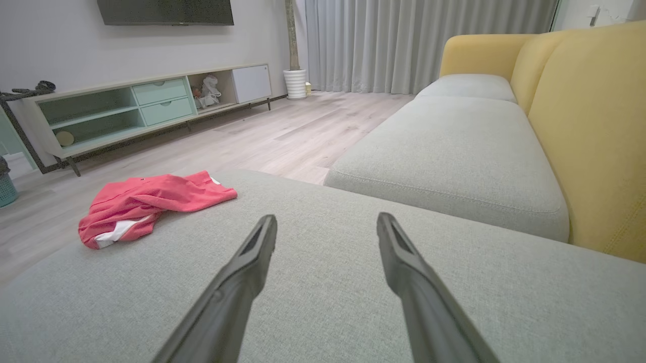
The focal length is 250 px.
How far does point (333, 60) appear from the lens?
3792mm

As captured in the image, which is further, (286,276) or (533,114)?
(533,114)

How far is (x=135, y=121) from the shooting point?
190.9cm

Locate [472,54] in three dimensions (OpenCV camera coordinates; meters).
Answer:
(1.381, -1.368, 2.250)

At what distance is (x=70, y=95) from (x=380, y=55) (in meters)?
3.38

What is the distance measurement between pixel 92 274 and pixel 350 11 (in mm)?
4125

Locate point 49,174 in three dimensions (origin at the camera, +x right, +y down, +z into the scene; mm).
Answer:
(-1960, -191, 1687)

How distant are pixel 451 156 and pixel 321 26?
12.843ft

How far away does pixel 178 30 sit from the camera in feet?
7.31

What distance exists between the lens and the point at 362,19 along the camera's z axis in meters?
3.34

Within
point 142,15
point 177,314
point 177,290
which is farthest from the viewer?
point 142,15

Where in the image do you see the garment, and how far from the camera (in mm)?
[146, 204], 417 mm

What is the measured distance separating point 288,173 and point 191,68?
186.1cm

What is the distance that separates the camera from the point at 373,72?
3595mm

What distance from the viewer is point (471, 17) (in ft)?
9.16

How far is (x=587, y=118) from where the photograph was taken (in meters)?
0.56

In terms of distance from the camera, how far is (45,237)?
41.19 inches

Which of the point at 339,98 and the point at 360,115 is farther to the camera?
the point at 339,98
